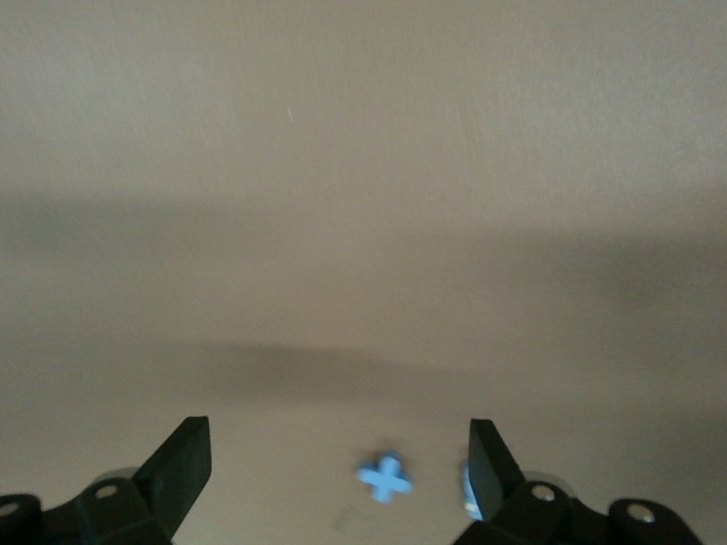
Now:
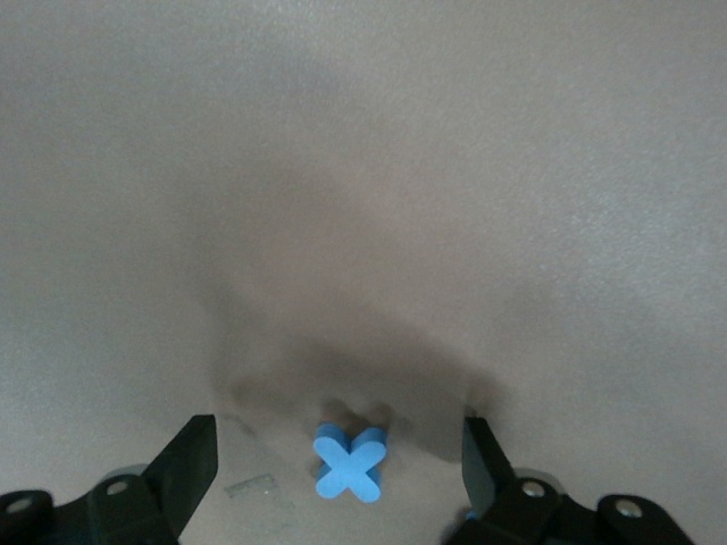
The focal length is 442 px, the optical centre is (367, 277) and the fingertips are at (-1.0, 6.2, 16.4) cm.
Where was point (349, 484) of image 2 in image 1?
[404, 501]
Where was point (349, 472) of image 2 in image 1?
[399, 493]
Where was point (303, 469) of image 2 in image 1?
[368, 496]
